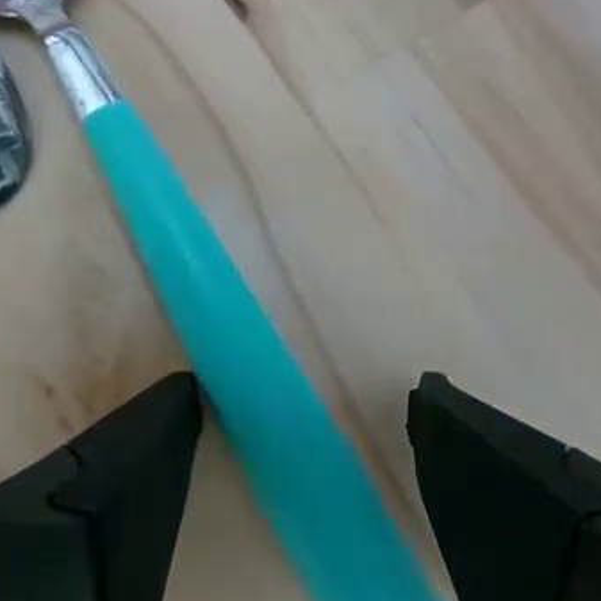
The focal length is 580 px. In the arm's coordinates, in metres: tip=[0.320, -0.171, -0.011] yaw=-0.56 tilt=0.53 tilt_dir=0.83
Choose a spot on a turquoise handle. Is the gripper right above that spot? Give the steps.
Turquoise handle: pixel (316, 493)
Spot straight below the gripper: (300, 400)
Gap right in the picture ≈ -0.001 m
Gap up in the picture ≈ -0.015 m
Picture right, in the arm's axes = (cos(yaw), sin(yaw)) = (cos(-0.56), sin(-0.56)) = (0.847, -0.531)
Picture up, in the arm's axes = (-sin(yaw), cos(yaw)) = (0.531, 0.847)
Move = gap right · picture right + gap up · picture up = -0.001 · (0.847, -0.531) + (-0.015) · (0.531, 0.847) = (-0.009, -0.012) m
Target = tip + move = (0.320, -0.171) + (-0.009, -0.012) = (0.311, -0.183) m
Length of the move = √((-0.009)² + (-0.012)²) = 0.015 m
Lined up (within 0.02 m)? 0.015 < 0.02, so yes
